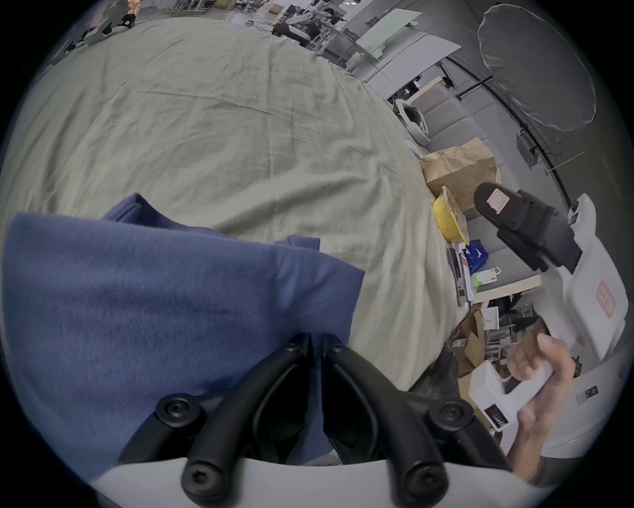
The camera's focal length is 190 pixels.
Operator: What's the distance from my viewpoint to the shirt @ [155, 292]?
Robot: 7.3 cm.
Operator: Say the depth of the point at [417, 313].
Robot: 23.8 cm.
Operator: Estimate how far from the lens the point at [395, 243] is.
Robot: 25.2 cm.
Operator: What depth would a depth sensor at the camera report for the point at [437, 370]?
Robot: 24.0 cm.
Operator: Quick one: the point at [355, 210] or the point at [252, 297], which is farther out from the camera?
Robot: The point at [355, 210].
Operator: Distance between the shirt @ [155, 292] and the point at [230, 176] please
Robot: 10.5 cm.
Operator: does the point at [230, 176] sit further than 9 cm away from the lens
(Y/N)
Robot: Y.
